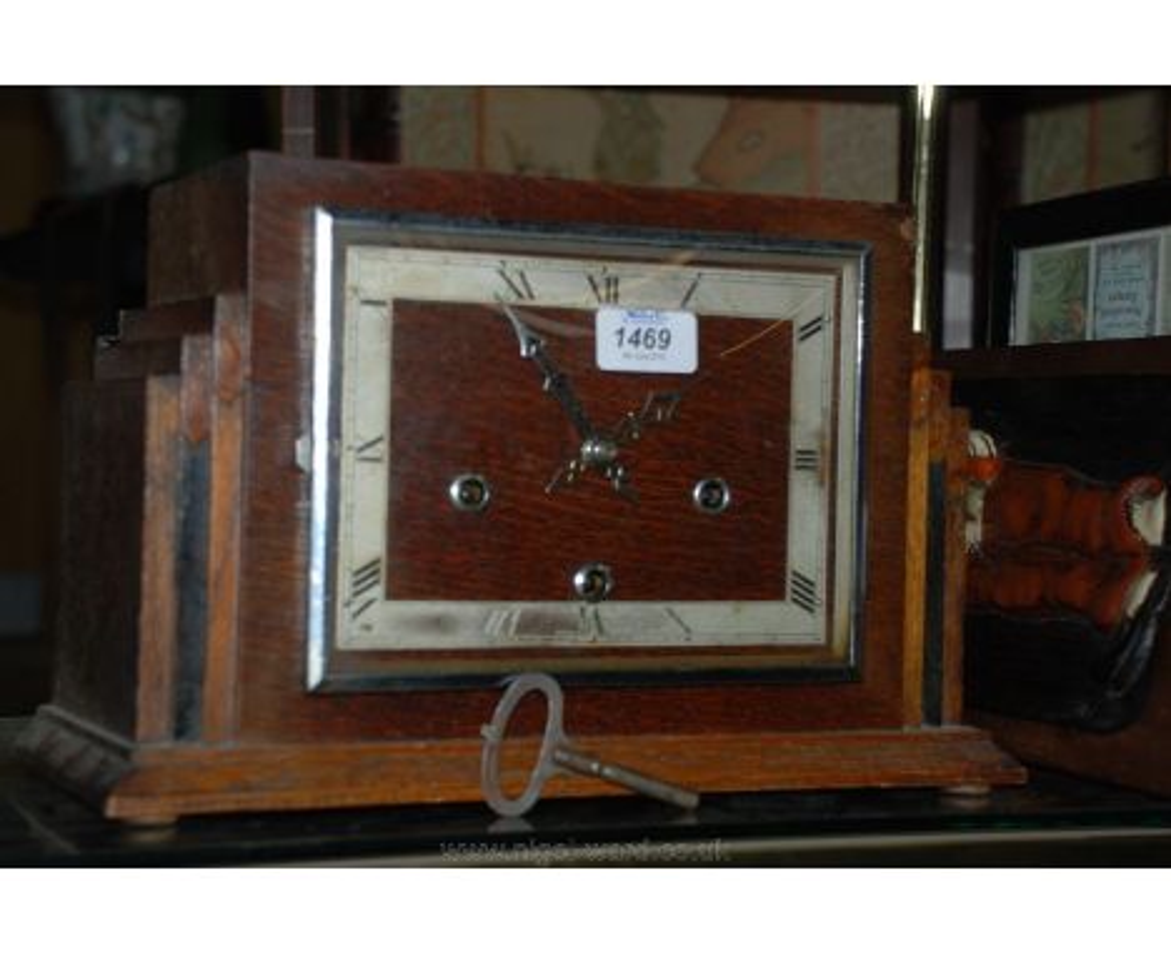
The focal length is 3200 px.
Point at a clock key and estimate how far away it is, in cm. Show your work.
Location: (556, 757)
Opposite edges: (481, 729), (696, 804)
Apparent span = √((696 − 481)² + (804 − 729)²) = 228 px
True span ≈ 7.3 cm
Depth = focal length × true span ÷ apparent span = 3200 × 7.3 ÷ 228 = 102.5 cm
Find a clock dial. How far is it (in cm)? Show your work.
Location: (584, 444)
Opposite edges: (319, 424), (854, 469)
Apparent span = √((854 − 319)² + (469 − 424)²) = 537 px
True span ≈ 17.6 cm
Depth = focal length × true span ÷ apparent span = 3200 × 17.6 ÷ 537 = 104.9 cm
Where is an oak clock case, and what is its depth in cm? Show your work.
Location: (496, 494)
Opposite edges: (68, 516), (917, 471)
Apparent span = √((917 − 68)² + (516 − 471)²) = 850 px
True span ≈ 27.6 cm
Depth = focal length × true span ÷ apparent span = 3200 × 27.6 ÷ 850 = 103.9 cm
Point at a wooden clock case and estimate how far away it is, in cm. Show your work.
Location: (241, 539)
Opposite edges: (68, 501), (917, 584)
Apparent span = √((917 − 68)² + (584 − 501)²) = 853 px
True span ≈ 27.1 cm
Depth = focal length × true span ÷ apparent span = 3200 × 27.1 ÷ 853 = 101.7 cm
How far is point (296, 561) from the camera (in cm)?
101.2
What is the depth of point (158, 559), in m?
1.000
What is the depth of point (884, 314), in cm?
109.0
